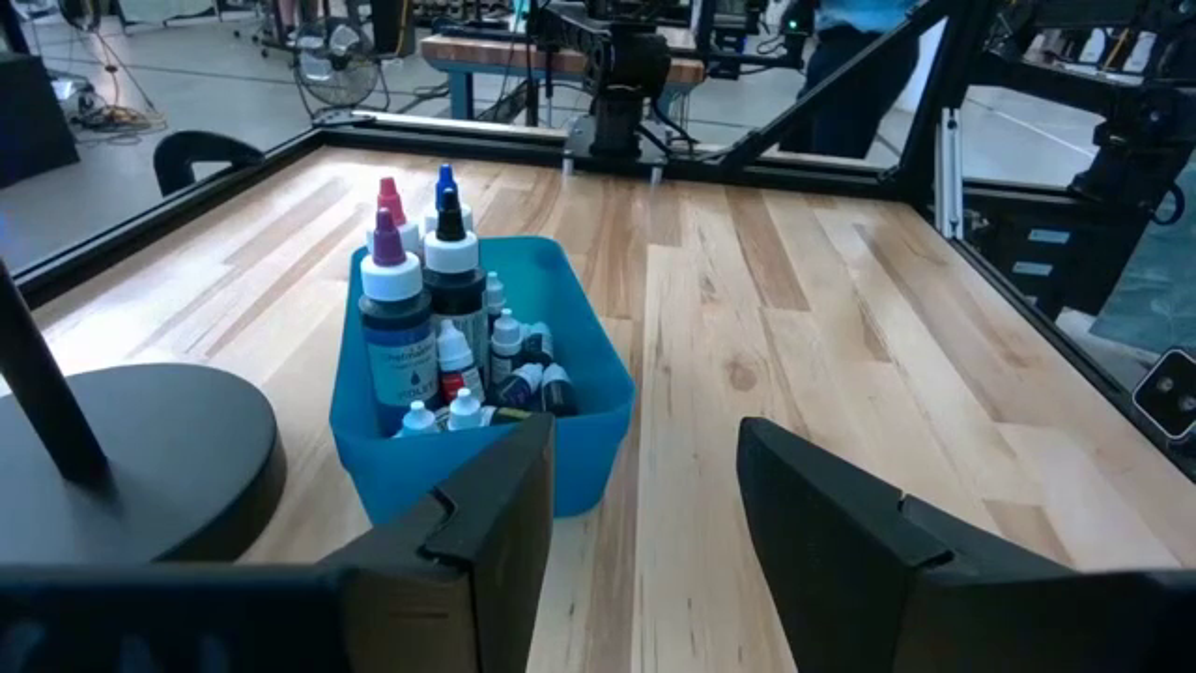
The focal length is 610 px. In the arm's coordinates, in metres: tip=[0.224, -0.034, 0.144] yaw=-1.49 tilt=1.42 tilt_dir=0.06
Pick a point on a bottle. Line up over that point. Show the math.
Bottle: at (397, 301)
Going straight down, the gripper lands: below the picture
Gap right in the picture: about -0.098 m
Gap up in the picture: about 0.162 m
Picture right, in the arm's axes = (cos(yaw), sin(yaw)) = (cos(-1.49), sin(-1.49)) = (0.081, -0.997)
Picture up, in the arm's axes = (-sin(yaw), cos(yaw)) = (0.997, 0.081)
Move = gap right * picture right + gap up * picture up = -0.098 * (0.081, -0.997) + 0.162 * (0.997, 0.081) = (0.154, 0.111) m
Goal = tip + move = (0.224, -0.034) + (0.154, 0.111) = (0.378, 0.077) m
Distance to move = sqrt(0.154^2 + 0.111^2) = 0.190 m
Lined up before the move (within 0.02 m)? 0.190 >= 0.02, so no
